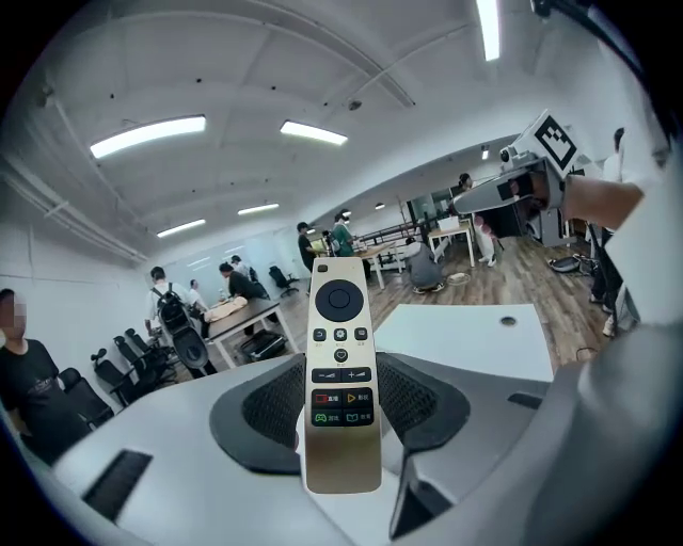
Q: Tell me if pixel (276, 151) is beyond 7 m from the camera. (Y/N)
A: N
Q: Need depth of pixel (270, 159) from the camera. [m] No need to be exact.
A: About 3.3 m.
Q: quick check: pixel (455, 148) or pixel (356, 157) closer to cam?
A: That would be pixel (455, 148).
